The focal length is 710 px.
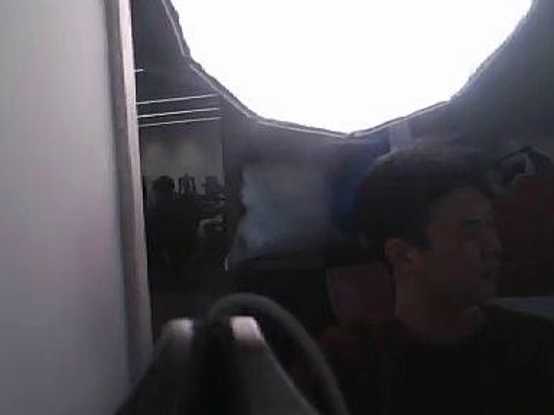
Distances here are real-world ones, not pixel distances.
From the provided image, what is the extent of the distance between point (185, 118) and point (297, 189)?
2.570ft

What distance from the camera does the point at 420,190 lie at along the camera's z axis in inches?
48.50

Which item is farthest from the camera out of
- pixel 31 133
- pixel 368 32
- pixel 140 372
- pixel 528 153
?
pixel 528 153

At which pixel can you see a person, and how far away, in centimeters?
[436,300], 130.0 centimeters

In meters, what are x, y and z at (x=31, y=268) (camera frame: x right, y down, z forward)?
(-0.366, 0.092, 1.033)

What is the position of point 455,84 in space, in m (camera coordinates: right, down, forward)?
(0.402, -0.282, 1.663)

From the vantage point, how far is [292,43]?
1.680 metres

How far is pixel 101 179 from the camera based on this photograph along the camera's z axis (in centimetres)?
130.2

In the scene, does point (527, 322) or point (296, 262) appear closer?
point (527, 322)

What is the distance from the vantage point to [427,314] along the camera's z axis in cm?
131.6

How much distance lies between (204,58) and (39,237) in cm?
81.4

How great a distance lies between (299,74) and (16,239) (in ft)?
2.984

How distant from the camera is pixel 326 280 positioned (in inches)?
143.30

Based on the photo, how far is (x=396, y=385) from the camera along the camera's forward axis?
1.251m

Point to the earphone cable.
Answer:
(300, 337)

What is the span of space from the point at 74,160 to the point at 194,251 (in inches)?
121.75

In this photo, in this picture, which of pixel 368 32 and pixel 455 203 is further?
pixel 368 32

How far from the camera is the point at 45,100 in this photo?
3.601 ft

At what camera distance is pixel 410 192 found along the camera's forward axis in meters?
1.237
